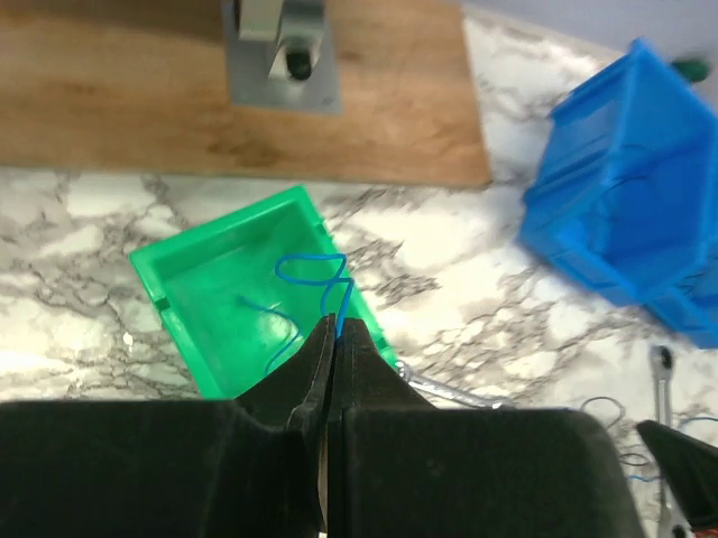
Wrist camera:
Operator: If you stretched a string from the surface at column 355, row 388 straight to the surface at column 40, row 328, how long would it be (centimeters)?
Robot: 29.6
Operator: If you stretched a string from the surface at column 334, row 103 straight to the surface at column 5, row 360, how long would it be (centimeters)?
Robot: 32.0
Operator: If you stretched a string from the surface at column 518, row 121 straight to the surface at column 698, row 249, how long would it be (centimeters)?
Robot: 23.4
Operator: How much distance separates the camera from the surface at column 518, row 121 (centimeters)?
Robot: 52.3
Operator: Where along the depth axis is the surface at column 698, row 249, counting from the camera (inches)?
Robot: 17.0
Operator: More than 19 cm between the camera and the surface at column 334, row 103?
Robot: yes
